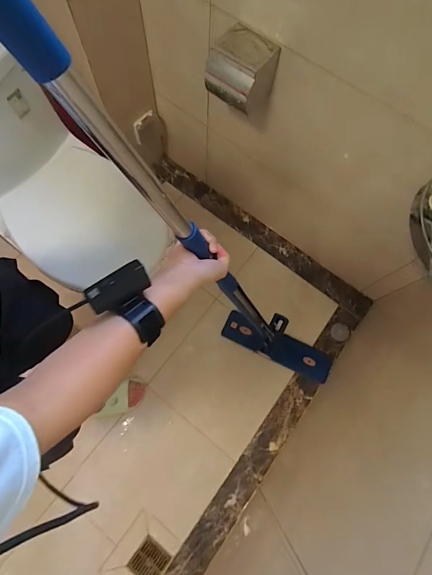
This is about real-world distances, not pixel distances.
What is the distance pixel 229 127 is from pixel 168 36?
0.302 m

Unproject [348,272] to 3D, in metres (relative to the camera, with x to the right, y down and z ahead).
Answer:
(0.495, -0.065, 1.237)

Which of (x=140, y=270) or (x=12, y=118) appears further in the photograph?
(x=12, y=118)

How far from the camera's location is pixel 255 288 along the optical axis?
50.69 inches

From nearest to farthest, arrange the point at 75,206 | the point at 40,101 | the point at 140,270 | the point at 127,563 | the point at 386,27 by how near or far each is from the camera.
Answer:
the point at 140,270, the point at 386,27, the point at 40,101, the point at 75,206, the point at 127,563

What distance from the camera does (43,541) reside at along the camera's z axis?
3.559 ft

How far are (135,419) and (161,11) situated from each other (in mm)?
1193

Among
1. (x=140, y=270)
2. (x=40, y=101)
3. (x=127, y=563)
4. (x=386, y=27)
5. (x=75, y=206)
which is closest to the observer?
(x=140, y=270)

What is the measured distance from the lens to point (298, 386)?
1216 mm

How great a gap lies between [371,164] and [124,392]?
3.455 feet

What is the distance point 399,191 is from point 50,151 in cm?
95.0

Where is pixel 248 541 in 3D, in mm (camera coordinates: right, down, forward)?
(100, 761, 1098)

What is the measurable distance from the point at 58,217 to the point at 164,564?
1.066 meters

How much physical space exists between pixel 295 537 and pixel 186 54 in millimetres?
1220

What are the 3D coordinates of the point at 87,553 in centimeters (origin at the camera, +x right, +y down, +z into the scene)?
(-37.9, 77.5, 108.6)

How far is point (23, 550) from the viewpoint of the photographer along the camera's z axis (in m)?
1.076

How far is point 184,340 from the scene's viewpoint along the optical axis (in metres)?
1.261

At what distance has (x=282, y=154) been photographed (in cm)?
102.4

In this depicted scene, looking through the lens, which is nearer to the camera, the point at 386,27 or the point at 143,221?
the point at 386,27

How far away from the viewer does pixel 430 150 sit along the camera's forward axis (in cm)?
75.4

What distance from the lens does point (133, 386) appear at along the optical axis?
1158 mm

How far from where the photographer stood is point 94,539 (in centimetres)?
109.2

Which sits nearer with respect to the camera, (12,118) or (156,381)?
(12,118)
